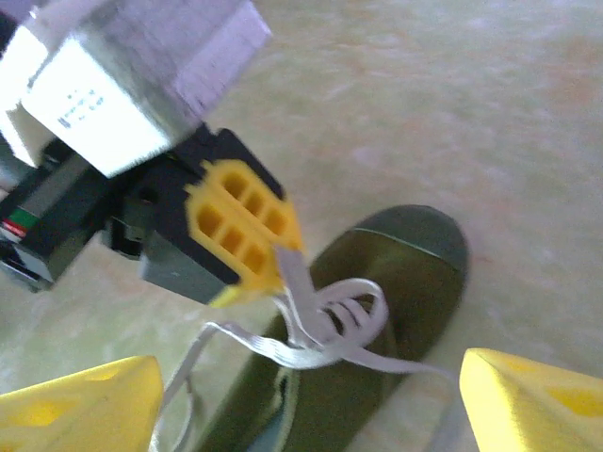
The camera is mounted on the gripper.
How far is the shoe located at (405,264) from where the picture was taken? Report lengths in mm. 246 mm
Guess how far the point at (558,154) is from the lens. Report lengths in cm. 30.4 cm
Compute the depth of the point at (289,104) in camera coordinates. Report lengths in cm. 41.8 cm
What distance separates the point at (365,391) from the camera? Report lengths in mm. 205 mm
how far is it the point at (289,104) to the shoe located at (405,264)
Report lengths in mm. 253 mm
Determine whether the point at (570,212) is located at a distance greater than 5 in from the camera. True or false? True
